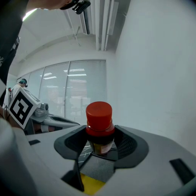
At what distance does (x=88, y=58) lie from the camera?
4.810ft

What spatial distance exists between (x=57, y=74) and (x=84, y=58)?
92.1 cm

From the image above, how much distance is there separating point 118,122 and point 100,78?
3.745ft

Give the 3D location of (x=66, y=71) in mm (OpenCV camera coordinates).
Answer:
(-918, -750, 1486)

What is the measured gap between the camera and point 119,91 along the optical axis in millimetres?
1225

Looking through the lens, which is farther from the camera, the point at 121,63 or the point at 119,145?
the point at 121,63

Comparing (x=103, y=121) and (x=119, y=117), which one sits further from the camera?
(x=119, y=117)

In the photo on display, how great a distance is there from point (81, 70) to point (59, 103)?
3.544 feet

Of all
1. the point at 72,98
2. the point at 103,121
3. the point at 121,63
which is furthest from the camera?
the point at 72,98

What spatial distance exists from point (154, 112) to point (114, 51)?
6.343 ft

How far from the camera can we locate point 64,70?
1.492 m

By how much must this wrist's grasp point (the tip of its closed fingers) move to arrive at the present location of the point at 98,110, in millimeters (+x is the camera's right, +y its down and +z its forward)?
(0, -36, -34)

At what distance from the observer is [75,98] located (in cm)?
142.2

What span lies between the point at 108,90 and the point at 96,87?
300 millimetres

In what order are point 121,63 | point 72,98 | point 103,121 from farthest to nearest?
point 72,98 > point 121,63 > point 103,121

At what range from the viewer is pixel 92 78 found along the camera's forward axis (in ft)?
4.748

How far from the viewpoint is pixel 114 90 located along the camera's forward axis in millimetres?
1354

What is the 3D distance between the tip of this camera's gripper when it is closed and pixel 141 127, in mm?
651

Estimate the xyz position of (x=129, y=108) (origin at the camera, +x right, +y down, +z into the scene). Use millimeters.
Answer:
(466, 156, 766)

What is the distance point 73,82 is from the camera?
146.1cm

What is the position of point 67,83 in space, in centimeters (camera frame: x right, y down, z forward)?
(-81.9, -39.7, 146.4)

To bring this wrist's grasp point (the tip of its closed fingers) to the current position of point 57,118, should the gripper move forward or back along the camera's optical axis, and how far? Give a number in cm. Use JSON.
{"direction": "forward", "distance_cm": 5.8}

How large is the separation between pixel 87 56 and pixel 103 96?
125.7 centimetres

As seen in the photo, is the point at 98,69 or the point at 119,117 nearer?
the point at 119,117

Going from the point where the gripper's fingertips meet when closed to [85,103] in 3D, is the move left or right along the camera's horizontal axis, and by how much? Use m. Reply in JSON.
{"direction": "left", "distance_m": 0.306}

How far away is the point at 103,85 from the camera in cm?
142.2

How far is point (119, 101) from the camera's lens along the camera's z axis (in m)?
1.183
